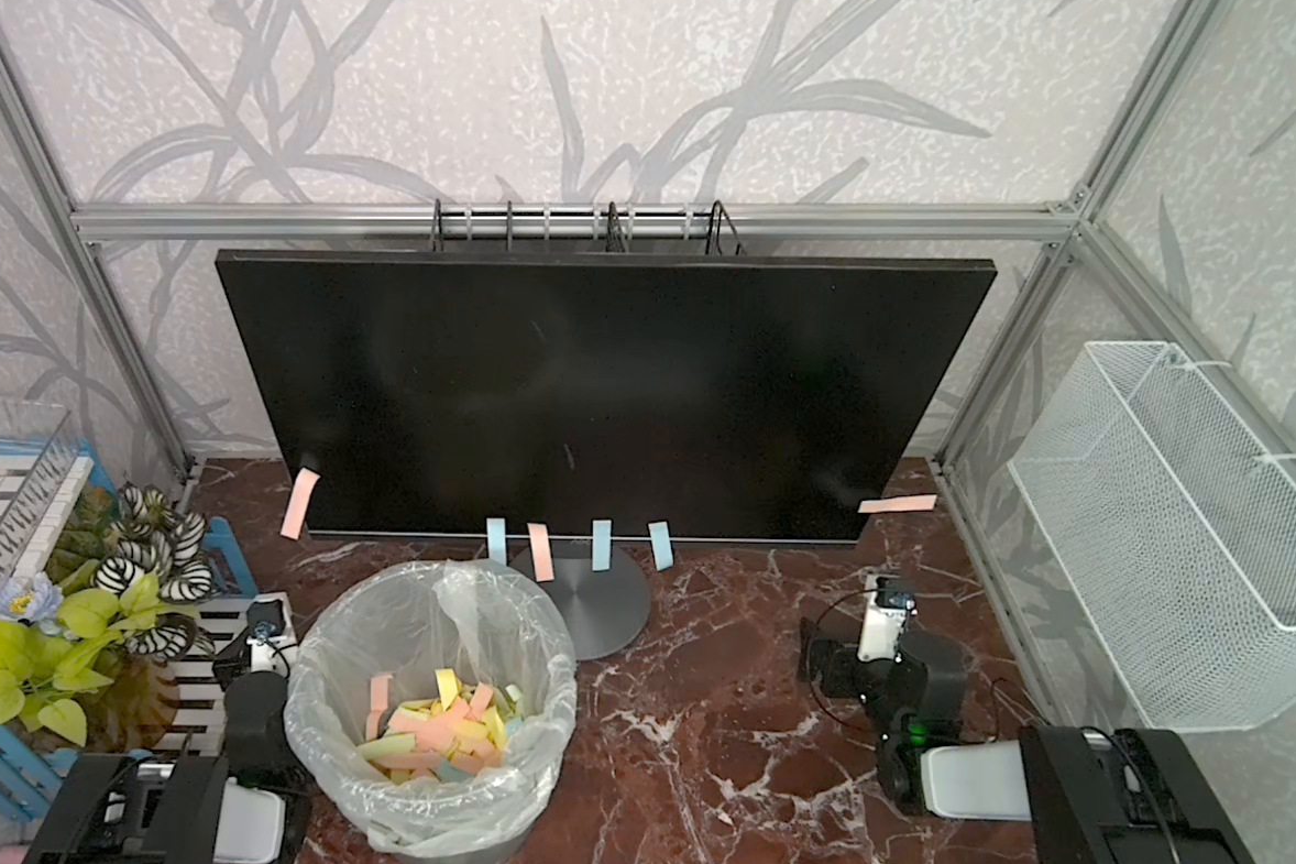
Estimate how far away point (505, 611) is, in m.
0.765
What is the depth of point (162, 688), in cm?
92.7
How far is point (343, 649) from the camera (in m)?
0.754
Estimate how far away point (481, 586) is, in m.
0.762
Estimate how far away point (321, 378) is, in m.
1.011
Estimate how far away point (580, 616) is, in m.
1.064
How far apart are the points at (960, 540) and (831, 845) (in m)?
0.526
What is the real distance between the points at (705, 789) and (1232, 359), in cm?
68.0
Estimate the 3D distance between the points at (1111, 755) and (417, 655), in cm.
59.7
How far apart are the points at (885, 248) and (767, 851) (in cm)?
74.1
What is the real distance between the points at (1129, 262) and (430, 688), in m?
0.906
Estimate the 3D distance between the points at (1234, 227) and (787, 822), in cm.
74.0
